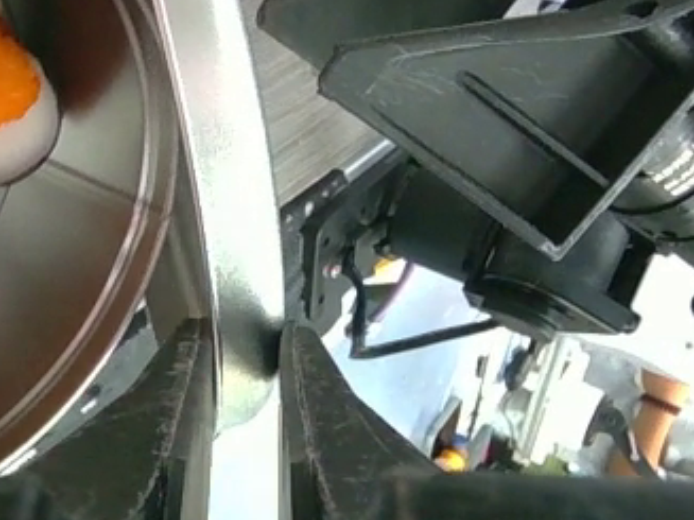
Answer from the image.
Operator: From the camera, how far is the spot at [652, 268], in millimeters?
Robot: 457
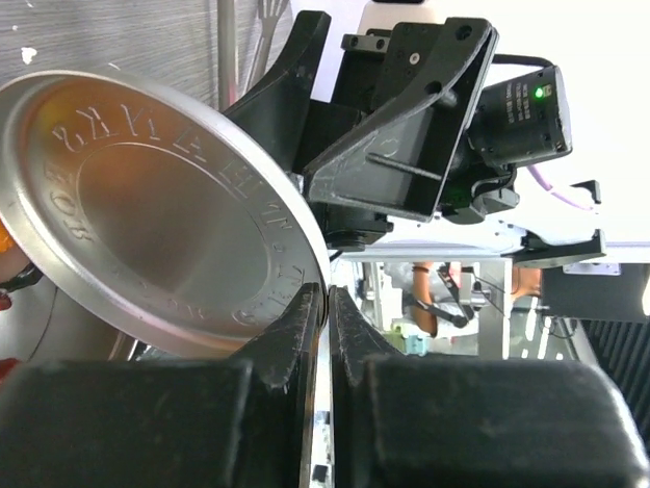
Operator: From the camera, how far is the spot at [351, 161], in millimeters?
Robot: 178
